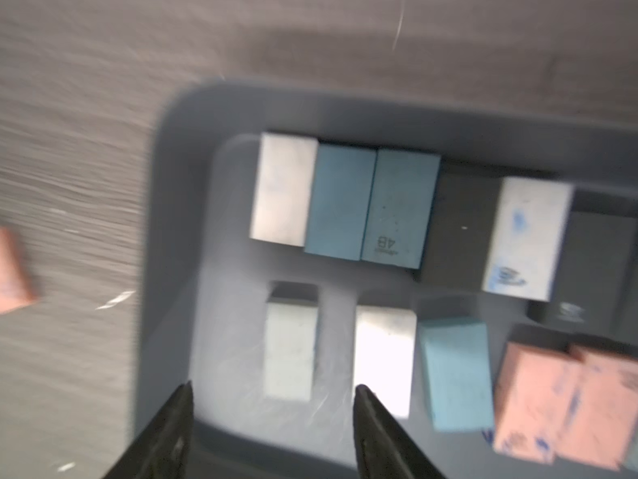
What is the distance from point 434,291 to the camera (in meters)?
0.135

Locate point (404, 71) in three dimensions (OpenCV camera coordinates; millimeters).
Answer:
(36, -69, 127)

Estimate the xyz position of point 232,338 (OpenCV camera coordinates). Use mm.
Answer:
(-47, 50, 142)

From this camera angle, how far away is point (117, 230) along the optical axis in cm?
13.8

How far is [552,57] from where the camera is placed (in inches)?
4.93

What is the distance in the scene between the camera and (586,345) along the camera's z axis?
0.133 meters

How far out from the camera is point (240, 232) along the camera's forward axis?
0.445 ft

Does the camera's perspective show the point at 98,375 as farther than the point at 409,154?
Yes

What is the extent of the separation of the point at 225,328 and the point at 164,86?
122 millimetres

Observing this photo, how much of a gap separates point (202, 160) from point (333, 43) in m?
0.078

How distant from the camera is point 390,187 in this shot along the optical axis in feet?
0.390

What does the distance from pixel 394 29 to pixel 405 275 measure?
101 mm

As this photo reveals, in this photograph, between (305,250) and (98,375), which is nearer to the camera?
(305,250)

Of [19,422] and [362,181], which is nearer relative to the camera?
[362,181]

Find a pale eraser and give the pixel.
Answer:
[289, 350]

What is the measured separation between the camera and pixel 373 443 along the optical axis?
7.2cm

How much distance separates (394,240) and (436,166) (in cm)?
3.2

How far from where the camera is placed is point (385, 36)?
12.5cm
